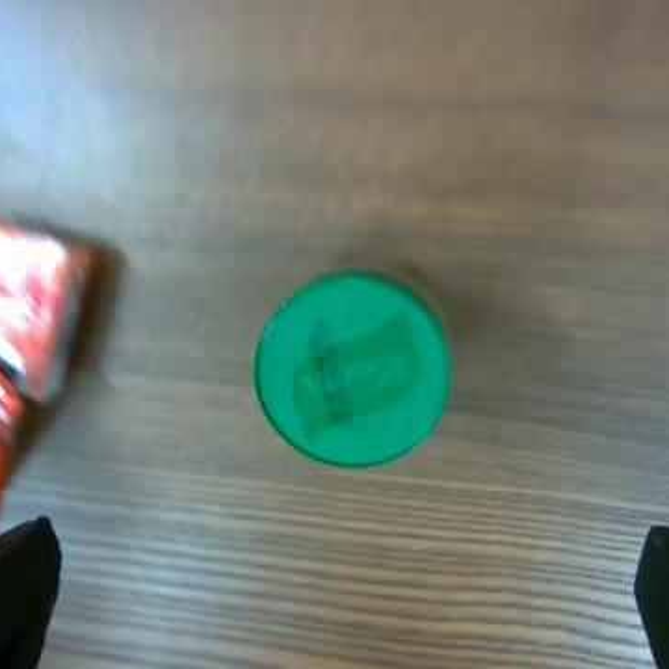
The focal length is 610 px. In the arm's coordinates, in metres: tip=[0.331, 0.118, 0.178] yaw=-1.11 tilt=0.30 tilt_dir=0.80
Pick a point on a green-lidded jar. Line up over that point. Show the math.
Green-lidded jar: pixel (355, 346)
Spot straight below the gripper: (379, 395)
Gap right in the image: about -0.008 m
Gap up in the image: about 0.016 m
Image right, in the arm's axes = (cos(yaw), sin(yaw)) = (cos(-1.11), sin(-1.11)) = (0.445, -0.896)
Image up, in the arm's axes = (-sin(yaw), cos(yaw)) = (0.896, 0.445)
Move = gap right * image right + gap up * image up = -0.008 * (0.445, -0.896) + 0.016 * (0.896, 0.445) = (0.011, 0.014) m
Goal = tip + move = (0.331, 0.118) + (0.011, 0.014) = (0.342, 0.132) m
Length of the move = sqrt(0.011^2 + 0.014^2) = 0.018 m
Lined up before the move (within 0.02 m)? 0.018 < 0.02, so yes
